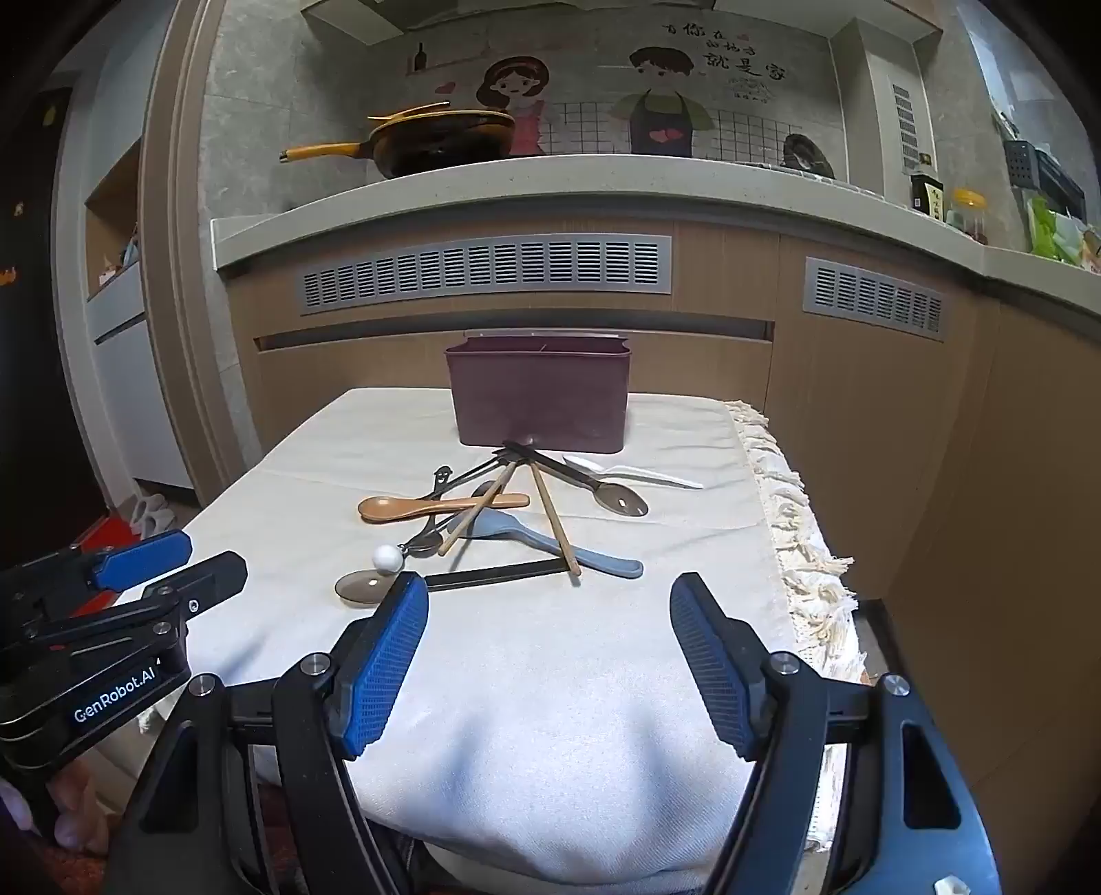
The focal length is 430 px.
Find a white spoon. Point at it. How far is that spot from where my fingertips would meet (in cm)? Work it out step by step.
Where the fingertips would meet: at (552, 583), depth ≈ 12.9 cm
White spoon: at (575, 461), depth ≈ 40.8 cm
Ahead = object depth − fingertip depth = 40.8 − 12.9 = 27.9 cm
Right of the fingertips ≈ 2.5 cm
Down from the fingertips ≈ -4.1 cm
Straight-line distance = √(ahead² + right² + down²) = √(27.9² + 2.5² + (-4.1)²) = 28.3 cm
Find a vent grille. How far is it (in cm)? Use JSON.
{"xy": [839, 290], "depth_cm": 45.3}
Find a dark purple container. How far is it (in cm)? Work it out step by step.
Location: (552, 393)
Opposite edges: (451, 389), (626, 394)
Span in pixels = √((626 − 451)² + (394 − 389)²) = 175 px
Physical span ≈ 17.7 cm
Distance = focal length × physical span ÷ span in pixels = 430 × 17.7 ÷ 175 = 43.5 cm
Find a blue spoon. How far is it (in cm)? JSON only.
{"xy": [490, 523], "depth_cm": 31.1}
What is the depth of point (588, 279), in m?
0.52
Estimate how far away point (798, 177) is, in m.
0.37
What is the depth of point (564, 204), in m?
0.47
